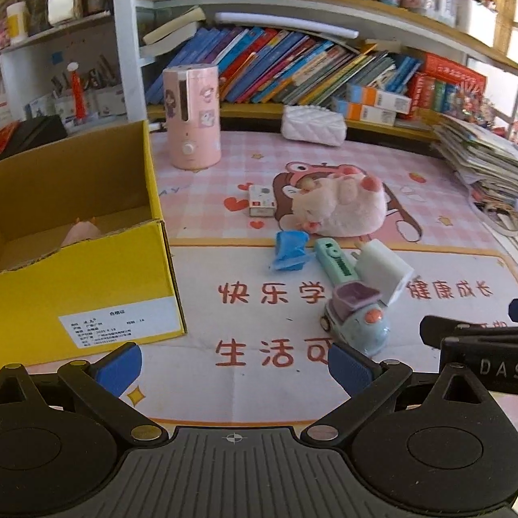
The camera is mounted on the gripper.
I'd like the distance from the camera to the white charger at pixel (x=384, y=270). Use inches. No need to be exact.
Roughly 10 inches.

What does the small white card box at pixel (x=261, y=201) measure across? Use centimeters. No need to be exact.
Roughly 3 centimeters.

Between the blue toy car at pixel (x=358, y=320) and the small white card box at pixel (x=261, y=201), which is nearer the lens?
The blue toy car.

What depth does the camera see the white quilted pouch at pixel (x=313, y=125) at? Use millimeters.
Roughly 498 millimeters.

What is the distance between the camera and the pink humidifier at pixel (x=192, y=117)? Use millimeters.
Roughly 387 millimeters.

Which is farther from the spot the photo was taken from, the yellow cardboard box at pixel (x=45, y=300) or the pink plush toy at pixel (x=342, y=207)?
The pink plush toy.

